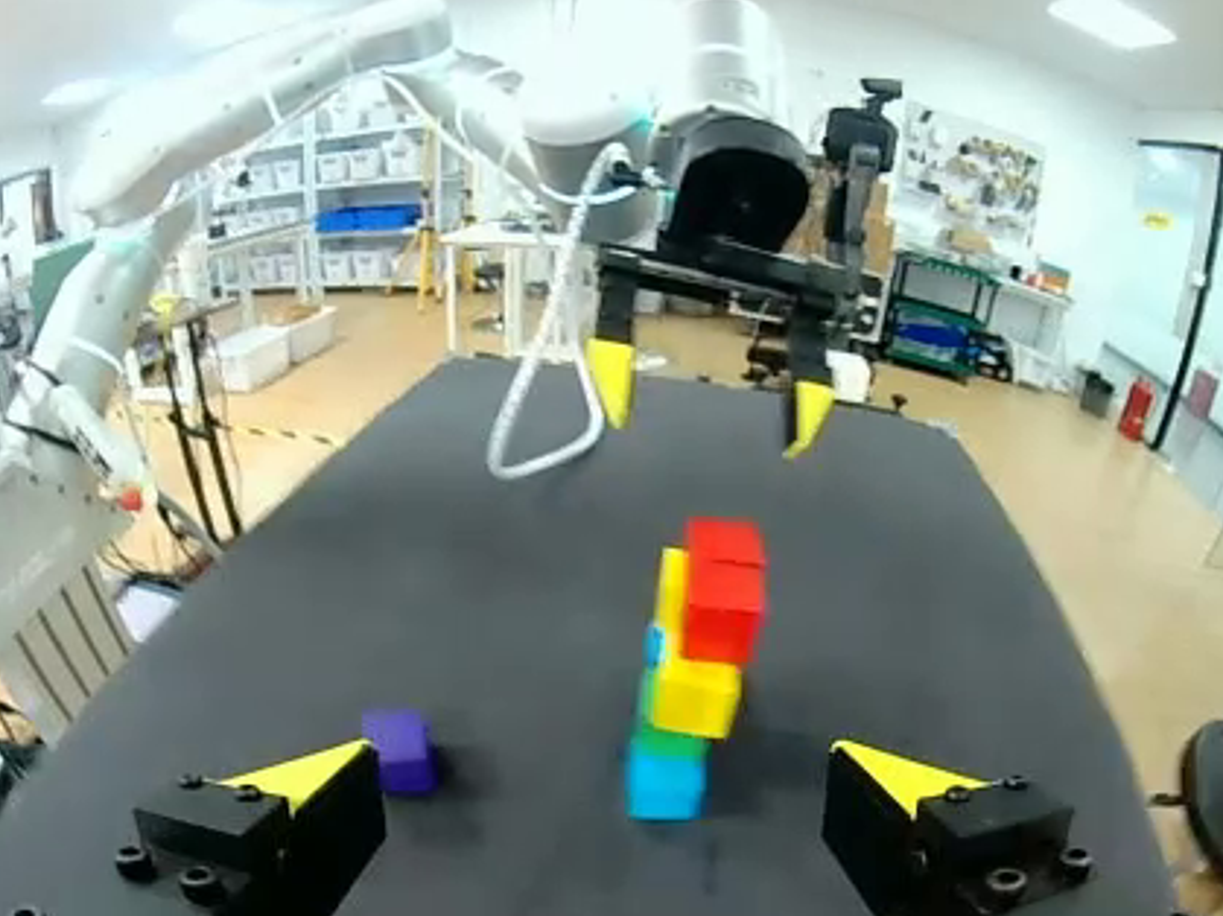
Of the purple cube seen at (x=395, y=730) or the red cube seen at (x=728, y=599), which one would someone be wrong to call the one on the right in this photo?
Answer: the purple cube
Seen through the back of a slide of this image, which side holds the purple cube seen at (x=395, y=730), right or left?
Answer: right
